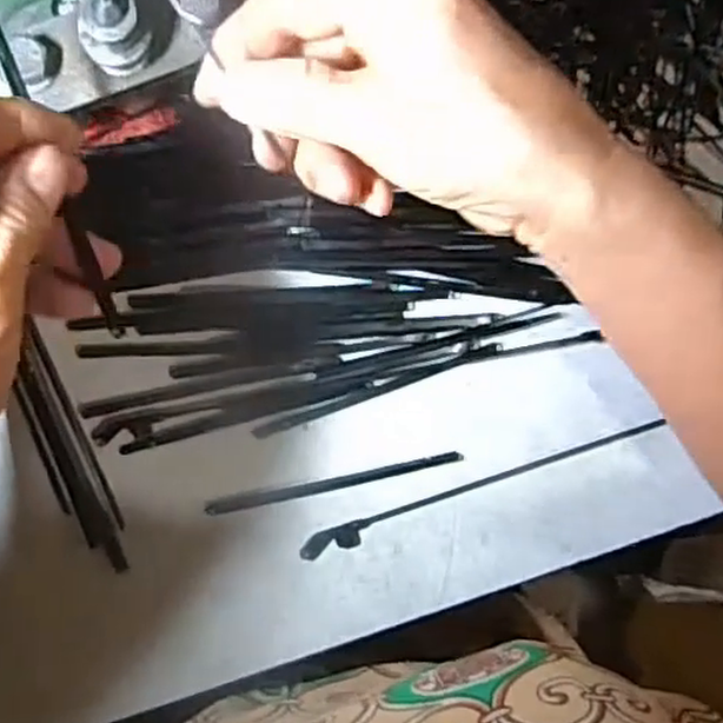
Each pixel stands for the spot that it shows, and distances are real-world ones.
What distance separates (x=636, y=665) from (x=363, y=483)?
0.810 m

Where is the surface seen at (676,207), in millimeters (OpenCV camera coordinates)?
(88, -41, 250)

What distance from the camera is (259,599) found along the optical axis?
32.4 centimetres

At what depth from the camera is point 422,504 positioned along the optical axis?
1.097 feet

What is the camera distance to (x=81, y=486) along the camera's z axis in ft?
1.045

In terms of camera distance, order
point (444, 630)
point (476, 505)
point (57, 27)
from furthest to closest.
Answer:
point (444, 630) > point (476, 505) > point (57, 27)

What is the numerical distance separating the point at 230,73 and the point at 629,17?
0.166 metres

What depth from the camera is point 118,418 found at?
0.323 metres

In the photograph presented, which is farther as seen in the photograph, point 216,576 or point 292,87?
point 216,576

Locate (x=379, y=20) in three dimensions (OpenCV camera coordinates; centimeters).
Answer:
(0.5, -9.3, 25.3)

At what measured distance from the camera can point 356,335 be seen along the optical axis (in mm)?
337

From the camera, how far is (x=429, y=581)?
33.2 centimetres

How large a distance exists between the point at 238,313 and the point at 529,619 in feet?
0.807

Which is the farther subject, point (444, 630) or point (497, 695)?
point (444, 630)

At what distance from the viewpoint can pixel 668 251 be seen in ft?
0.826

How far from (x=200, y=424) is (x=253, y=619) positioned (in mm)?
80

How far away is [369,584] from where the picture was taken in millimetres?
331

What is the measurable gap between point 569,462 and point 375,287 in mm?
104

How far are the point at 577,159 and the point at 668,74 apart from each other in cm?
14.3

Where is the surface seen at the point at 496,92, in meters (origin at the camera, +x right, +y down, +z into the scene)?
(0.035, -0.069, 0.238)

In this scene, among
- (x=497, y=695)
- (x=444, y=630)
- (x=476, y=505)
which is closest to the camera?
(x=497, y=695)

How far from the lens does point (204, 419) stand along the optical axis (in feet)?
1.082

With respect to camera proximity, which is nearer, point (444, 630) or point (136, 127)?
point (136, 127)
